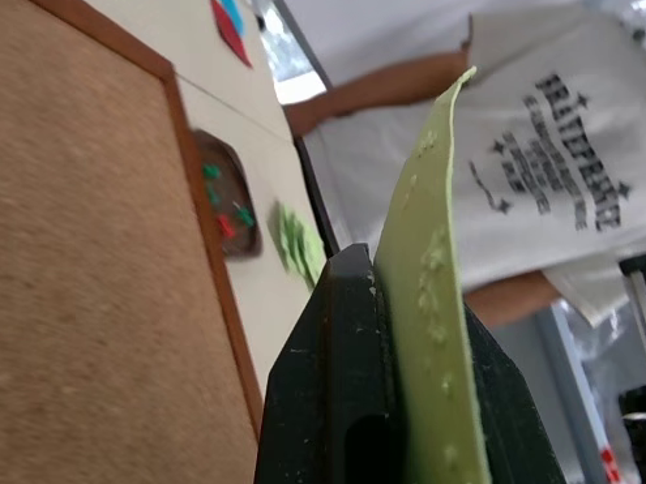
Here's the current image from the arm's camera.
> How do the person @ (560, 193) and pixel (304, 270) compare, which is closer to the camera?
pixel (304, 270)
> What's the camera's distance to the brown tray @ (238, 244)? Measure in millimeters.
344 mm
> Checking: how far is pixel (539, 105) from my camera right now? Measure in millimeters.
799 mm
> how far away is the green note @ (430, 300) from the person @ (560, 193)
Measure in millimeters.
819 mm
